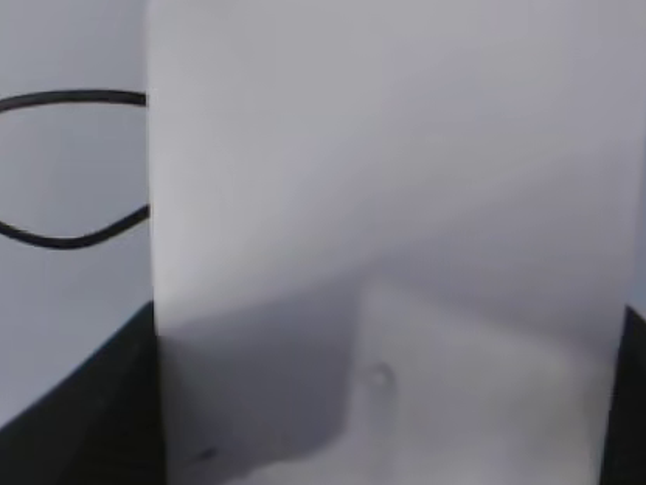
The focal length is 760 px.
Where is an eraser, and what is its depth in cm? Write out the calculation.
Pixel: (398, 196)
Endpoints: (151, 244), (632, 244)
Apparent span = 632 − 151 = 481 px
Physical span ≈ 6.1 cm
Depth = focal length × physical span / apparent span = 760 × 6.1 / 481 = 9.6 cm
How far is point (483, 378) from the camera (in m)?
0.10
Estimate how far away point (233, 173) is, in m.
0.10
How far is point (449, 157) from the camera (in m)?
0.09
